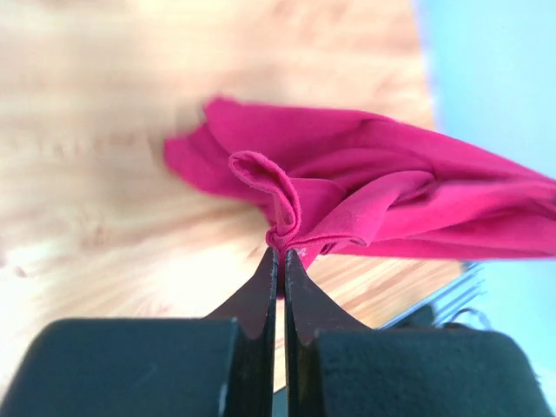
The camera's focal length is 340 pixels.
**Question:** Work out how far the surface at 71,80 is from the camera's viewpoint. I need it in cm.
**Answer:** Maybe 34.9 cm.

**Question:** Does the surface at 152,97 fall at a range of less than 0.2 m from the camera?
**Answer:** no

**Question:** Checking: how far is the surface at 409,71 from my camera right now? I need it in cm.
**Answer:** It's 66.8 cm away.

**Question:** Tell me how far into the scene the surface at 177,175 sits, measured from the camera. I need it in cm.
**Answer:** Around 40.8 cm.

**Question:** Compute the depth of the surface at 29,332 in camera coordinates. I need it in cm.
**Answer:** Somewhere near 32.5 cm.

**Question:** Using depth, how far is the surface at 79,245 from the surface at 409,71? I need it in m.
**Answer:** The distance is about 0.642 m.

